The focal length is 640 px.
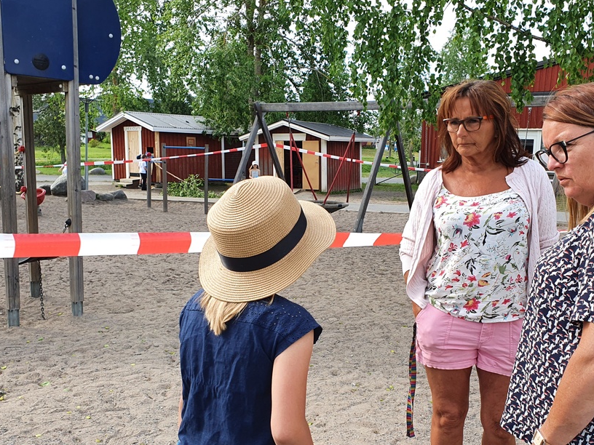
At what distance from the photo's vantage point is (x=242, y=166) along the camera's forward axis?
12849mm

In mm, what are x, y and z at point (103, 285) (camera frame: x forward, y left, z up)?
(7718, 2302, -753)

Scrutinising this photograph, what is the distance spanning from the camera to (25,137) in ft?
22.5

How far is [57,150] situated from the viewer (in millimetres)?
37103

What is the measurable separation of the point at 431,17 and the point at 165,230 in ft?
23.4

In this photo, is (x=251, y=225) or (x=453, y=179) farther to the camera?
(x=453, y=179)

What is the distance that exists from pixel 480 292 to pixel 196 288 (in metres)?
5.61

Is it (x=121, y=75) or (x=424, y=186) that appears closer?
(x=424, y=186)

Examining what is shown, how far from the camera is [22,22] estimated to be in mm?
5756

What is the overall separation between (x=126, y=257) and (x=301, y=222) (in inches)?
327

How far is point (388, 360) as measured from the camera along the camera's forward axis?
196 inches

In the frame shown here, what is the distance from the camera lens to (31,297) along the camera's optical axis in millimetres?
7112

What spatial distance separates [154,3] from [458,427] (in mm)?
36916

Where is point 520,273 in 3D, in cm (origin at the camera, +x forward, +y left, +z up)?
(248, -89, -20)

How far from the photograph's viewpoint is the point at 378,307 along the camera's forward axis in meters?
6.85

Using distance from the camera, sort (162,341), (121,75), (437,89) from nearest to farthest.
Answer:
1. (162,341)
2. (437,89)
3. (121,75)

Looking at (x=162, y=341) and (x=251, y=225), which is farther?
(x=162, y=341)

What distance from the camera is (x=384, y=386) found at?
14.3ft

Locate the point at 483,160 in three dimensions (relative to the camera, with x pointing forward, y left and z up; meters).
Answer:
(2.58, -0.76, 0.25)

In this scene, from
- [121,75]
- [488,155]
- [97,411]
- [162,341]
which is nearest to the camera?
[488,155]

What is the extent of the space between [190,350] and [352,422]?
234 centimetres

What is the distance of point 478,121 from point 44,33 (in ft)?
15.3

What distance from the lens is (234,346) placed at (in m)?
1.52
